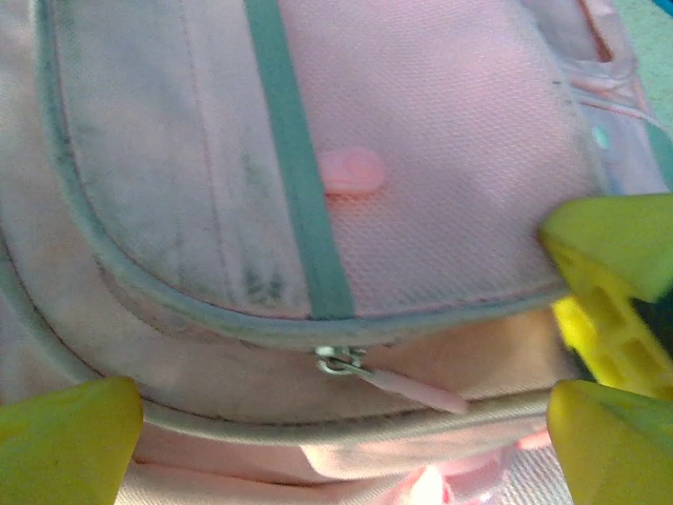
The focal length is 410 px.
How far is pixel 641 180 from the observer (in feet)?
0.77

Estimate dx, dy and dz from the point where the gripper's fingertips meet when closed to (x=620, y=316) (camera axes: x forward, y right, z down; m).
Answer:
(0.001, 0.065, -0.019)

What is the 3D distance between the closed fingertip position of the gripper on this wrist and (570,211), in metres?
0.08

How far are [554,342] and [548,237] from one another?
0.04 meters

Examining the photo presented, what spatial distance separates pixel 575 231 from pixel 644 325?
0.03 meters

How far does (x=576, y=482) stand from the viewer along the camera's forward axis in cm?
8.3

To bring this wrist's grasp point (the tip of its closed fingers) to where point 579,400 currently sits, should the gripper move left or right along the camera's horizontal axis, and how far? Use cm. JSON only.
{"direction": "right", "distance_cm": 4.8}

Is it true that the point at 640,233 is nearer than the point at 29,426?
No

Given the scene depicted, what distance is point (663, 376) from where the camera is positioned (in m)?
0.09

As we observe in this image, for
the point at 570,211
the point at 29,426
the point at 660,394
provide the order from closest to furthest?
the point at 29,426 < the point at 660,394 < the point at 570,211

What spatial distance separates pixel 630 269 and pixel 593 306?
1.8cm

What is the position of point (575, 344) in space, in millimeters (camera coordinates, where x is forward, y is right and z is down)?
(119, 70, 27)

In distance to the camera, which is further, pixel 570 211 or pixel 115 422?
pixel 570 211

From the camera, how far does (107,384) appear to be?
0.08 meters

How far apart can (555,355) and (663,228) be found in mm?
53

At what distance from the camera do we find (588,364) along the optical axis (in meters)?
0.12

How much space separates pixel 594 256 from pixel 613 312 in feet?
0.05

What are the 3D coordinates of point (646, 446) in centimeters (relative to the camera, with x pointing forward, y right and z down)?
(6.5, 4.9, 3.1)

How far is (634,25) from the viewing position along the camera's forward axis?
0.38 metres

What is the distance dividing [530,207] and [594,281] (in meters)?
0.03

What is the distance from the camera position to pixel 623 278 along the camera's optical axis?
8.6cm

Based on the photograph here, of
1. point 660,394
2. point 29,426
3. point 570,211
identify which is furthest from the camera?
point 570,211

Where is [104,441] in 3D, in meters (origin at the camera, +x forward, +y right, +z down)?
(0.081, -0.046, 0.038)

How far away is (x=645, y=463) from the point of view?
2.55 inches

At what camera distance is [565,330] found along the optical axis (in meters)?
0.12
